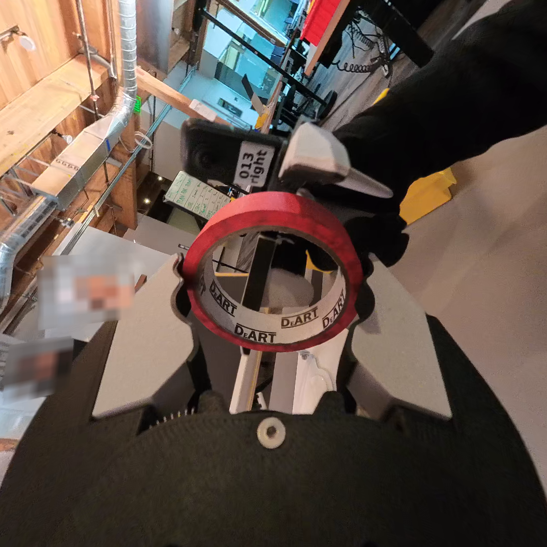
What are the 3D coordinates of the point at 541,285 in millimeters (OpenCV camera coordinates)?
(245, 11, 210)

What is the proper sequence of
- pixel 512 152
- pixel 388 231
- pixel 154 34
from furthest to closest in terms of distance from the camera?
pixel 154 34, pixel 512 152, pixel 388 231

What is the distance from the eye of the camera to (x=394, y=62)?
2.031 metres

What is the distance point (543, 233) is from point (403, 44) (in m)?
1.632

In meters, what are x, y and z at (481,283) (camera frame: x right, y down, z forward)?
(0.229, 0.011, 0.253)

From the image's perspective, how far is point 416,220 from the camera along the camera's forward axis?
14.19 inches

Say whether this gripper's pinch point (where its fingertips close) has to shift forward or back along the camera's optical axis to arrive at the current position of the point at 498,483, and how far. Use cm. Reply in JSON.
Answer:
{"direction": "back", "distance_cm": 10.6}

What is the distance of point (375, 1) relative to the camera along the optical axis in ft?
3.721

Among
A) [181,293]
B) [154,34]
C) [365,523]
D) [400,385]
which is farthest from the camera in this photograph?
[154,34]

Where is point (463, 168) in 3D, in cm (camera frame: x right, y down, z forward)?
(26.5, -14.6, 32.0)

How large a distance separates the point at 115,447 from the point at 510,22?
1.017 ft

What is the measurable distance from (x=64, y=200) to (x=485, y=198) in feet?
12.908

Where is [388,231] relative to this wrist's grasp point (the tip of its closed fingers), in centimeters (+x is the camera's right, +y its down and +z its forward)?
(8.5, -1.6, 1.8)

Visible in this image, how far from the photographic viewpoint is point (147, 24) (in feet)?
10.696

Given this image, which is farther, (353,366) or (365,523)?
(353,366)

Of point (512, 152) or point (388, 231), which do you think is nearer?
point (388, 231)

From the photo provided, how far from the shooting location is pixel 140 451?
0.046 meters

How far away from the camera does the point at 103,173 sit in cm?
469.1

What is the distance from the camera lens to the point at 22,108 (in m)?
2.698

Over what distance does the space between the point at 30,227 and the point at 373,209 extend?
369.0cm

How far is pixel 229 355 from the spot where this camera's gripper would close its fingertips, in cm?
25.1

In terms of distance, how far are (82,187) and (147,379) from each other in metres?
4.161

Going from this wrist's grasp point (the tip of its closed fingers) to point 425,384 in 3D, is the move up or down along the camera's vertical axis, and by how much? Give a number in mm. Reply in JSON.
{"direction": "down", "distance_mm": 45}

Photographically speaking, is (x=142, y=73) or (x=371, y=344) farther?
(x=142, y=73)

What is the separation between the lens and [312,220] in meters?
0.095

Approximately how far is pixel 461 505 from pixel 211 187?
149.3cm

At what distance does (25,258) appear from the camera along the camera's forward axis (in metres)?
3.237
